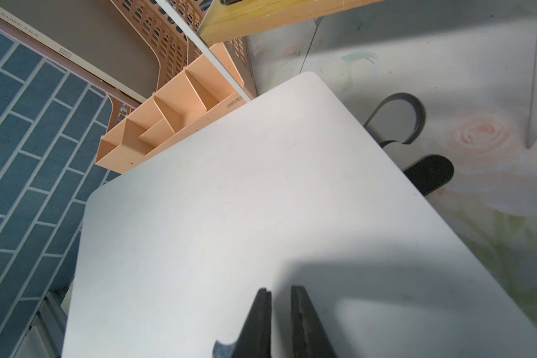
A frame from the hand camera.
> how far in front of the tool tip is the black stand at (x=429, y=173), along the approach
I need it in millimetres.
135 millimetres
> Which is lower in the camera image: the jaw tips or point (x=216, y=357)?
Point (x=216, y=357)
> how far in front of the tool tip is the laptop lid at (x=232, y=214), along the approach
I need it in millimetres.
49 millimetres
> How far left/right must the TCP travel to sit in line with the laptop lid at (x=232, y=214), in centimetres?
Left 2.9 centimetres
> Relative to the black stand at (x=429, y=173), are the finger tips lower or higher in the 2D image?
Lower
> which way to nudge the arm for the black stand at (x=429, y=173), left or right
Right
